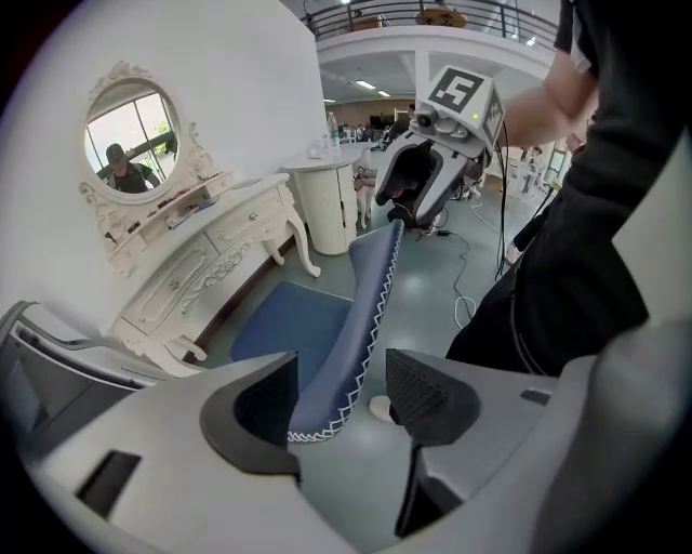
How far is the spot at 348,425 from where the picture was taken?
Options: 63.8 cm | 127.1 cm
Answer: 63.8 cm
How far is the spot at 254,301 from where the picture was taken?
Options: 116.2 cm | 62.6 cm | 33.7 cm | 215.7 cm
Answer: 116.2 cm
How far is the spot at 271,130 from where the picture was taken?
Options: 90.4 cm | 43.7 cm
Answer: 90.4 cm
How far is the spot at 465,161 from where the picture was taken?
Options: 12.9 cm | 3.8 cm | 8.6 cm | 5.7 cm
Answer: 12.9 cm
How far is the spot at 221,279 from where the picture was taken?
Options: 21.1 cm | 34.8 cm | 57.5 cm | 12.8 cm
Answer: 57.5 cm
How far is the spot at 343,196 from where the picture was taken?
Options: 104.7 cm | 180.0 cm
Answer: 104.7 cm
